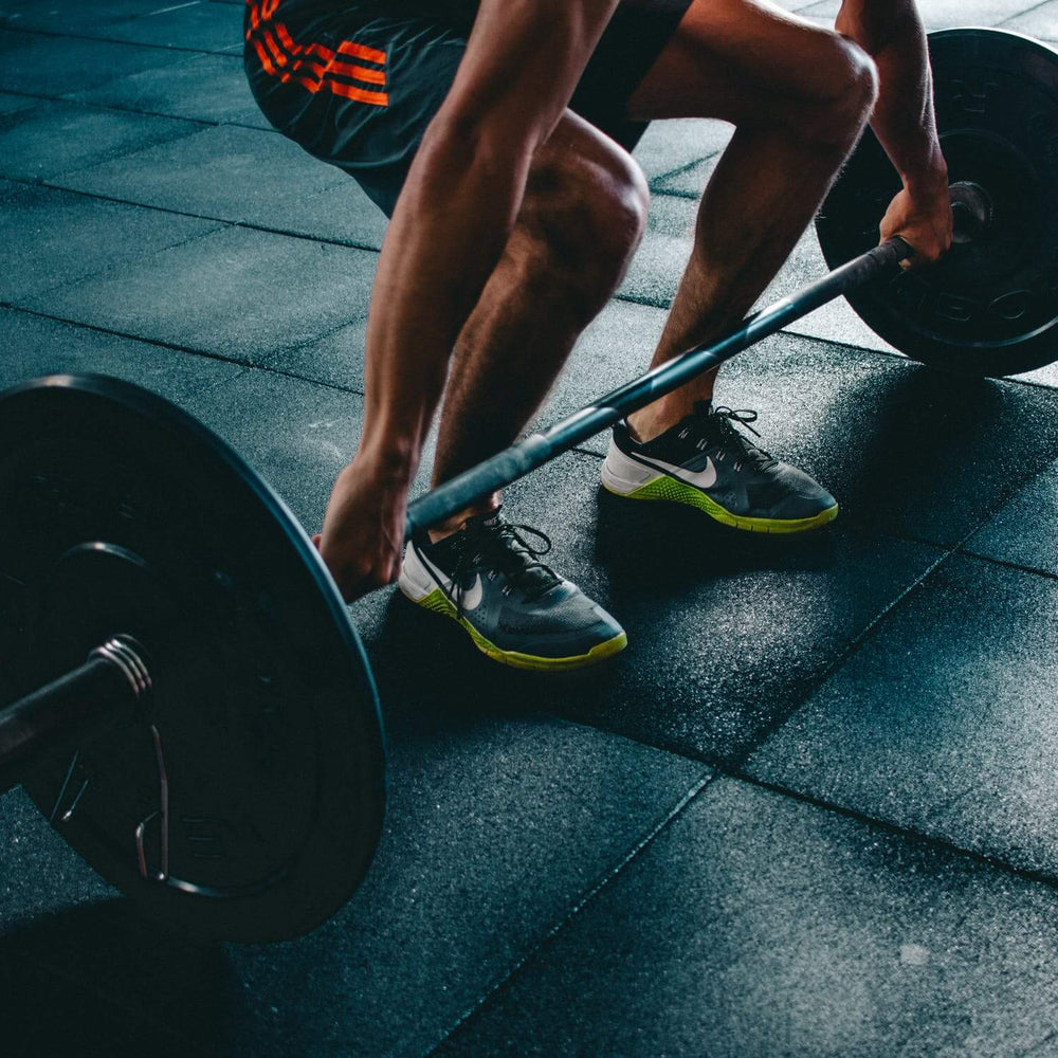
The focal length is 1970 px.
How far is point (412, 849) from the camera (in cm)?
191.0
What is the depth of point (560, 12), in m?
1.721
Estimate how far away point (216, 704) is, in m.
1.687
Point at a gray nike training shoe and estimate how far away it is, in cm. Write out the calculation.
Location: (508, 598)
Edge pixels: (408, 543), (616, 653)
Span in the image = sqrt((616 - 408)^2 + (653 - 543)^2) = 235 px
Real span: about 25.7 cm
Distance = focal length * real span / span in the image = 1970 * 25.7 / 235 = 215.4 cm
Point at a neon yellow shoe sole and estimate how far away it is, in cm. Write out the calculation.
Location: (718, 512)
Edge pixels: (602, 482), (824, 525)
Span in the image = sqrt((824 - 602)^2 + (525 - 482)^2) = 226 px
Real span: about 27.2 cm
Distance = focal length * real span / span in the image = 1970 * 27.2 / 226 = 237.1 cm
